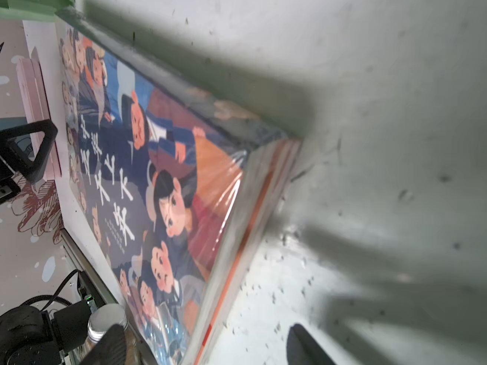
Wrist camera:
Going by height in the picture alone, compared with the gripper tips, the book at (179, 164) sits higher.
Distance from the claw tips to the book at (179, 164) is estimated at 63 millimetres.
